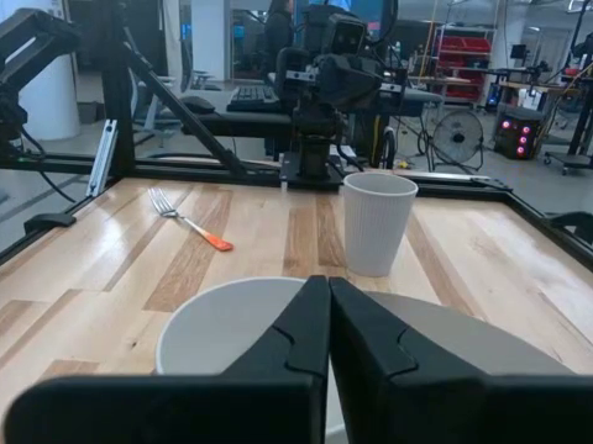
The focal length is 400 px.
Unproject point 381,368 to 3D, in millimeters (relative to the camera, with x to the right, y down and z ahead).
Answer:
(13, 23, 62)

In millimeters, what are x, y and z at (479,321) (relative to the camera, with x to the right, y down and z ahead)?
(185, 100, 404)

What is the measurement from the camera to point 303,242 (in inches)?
21.75

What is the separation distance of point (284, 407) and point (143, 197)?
67.7cm

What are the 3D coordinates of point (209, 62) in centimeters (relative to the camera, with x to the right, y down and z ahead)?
(-99.1, -181.6, 452.8)

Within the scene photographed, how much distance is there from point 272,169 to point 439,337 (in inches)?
20.46

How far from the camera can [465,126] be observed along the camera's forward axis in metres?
3.562

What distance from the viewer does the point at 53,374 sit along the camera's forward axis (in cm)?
30.2

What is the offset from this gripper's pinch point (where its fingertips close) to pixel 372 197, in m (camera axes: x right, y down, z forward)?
(0.072, -0.045, 0.319)

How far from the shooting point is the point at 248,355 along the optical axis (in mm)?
64

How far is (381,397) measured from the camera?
0.205ft

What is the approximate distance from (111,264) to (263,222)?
0.736 feet

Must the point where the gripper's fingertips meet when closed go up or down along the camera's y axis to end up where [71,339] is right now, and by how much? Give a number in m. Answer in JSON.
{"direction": "down", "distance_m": 0.083}

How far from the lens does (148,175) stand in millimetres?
769

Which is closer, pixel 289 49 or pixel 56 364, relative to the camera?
pixel 56 364

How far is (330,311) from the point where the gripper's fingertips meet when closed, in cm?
2.5

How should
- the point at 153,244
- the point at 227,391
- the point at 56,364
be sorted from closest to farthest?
the point at 227,391 → the point at 56,364 → the point at 153,244

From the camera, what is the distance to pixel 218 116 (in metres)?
1.058

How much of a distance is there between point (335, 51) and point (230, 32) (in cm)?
440.1

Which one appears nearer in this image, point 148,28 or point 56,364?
point 56,364

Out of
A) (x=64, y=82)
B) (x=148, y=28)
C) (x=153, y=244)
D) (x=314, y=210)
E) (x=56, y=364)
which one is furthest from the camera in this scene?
(x=148, y=28)

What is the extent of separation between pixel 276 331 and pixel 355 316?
0.017 m

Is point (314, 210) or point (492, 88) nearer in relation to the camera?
point (314, 210)

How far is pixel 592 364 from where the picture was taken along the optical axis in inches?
14.00

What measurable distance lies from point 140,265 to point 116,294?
0.063 m

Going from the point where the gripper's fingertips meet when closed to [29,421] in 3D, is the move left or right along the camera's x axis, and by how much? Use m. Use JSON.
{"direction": "left", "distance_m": 0.033}

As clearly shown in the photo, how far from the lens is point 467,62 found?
4.185 m
